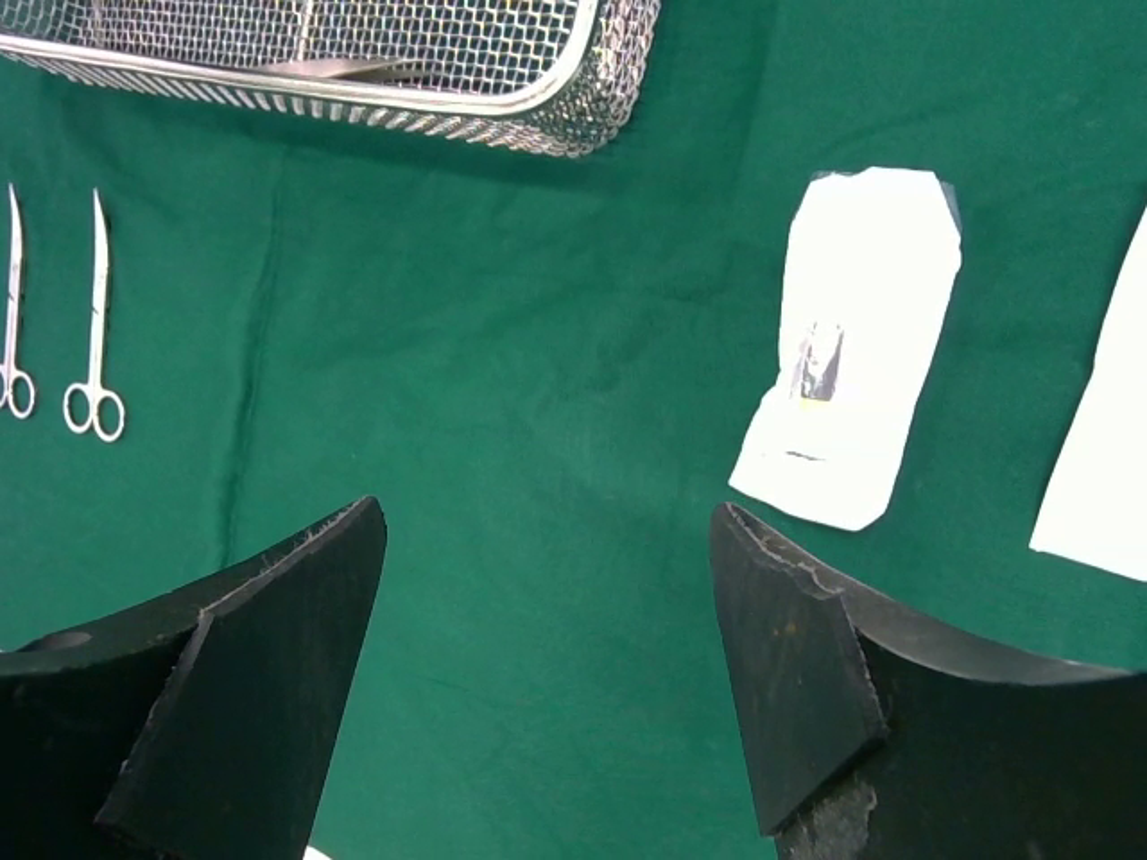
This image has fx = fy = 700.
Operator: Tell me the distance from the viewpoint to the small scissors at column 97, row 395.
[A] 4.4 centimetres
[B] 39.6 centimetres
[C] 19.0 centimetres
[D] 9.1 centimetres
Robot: B
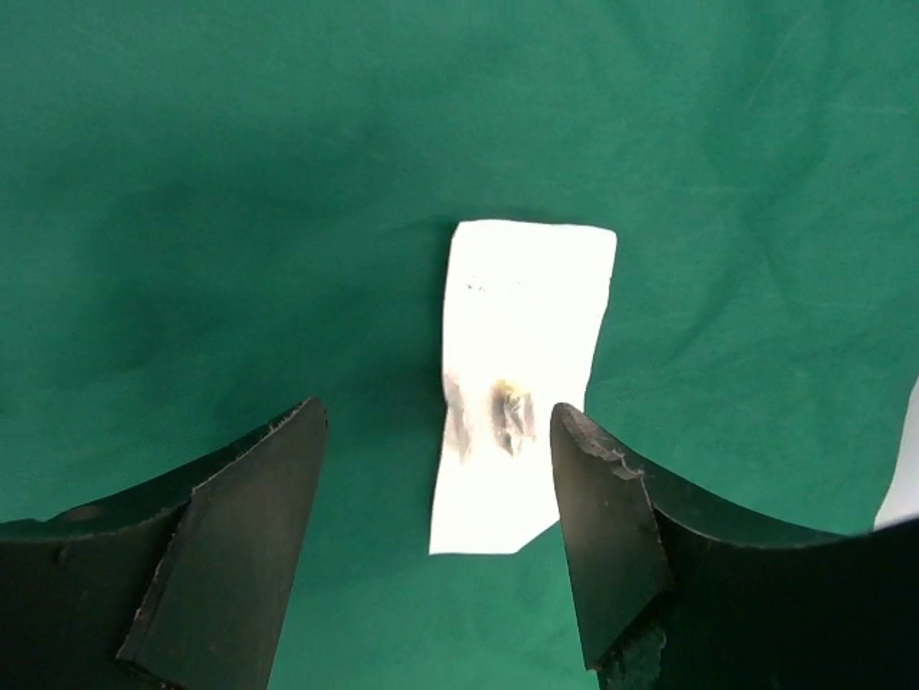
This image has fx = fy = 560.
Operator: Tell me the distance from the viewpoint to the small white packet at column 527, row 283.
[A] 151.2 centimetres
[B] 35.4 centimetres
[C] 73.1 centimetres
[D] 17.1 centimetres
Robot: D
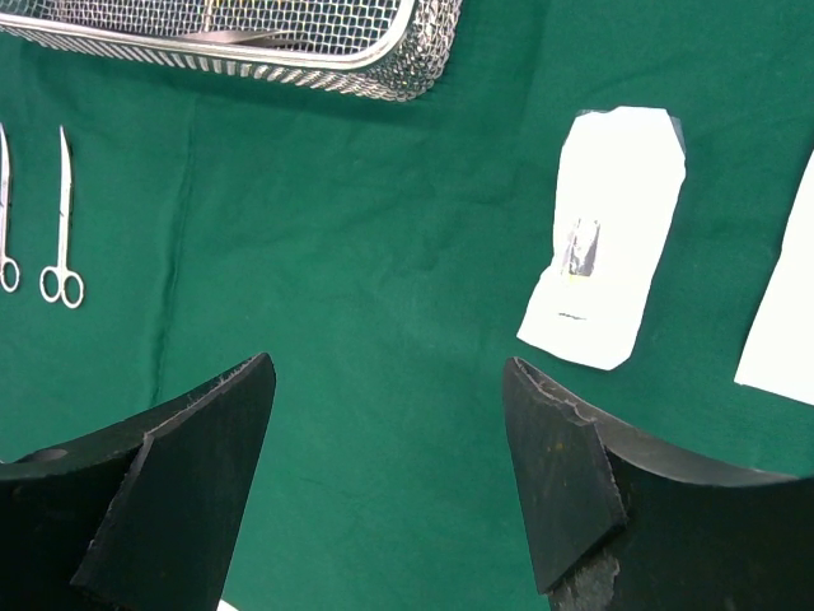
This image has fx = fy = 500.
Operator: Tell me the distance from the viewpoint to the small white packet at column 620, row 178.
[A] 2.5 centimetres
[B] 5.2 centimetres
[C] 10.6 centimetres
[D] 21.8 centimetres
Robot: D
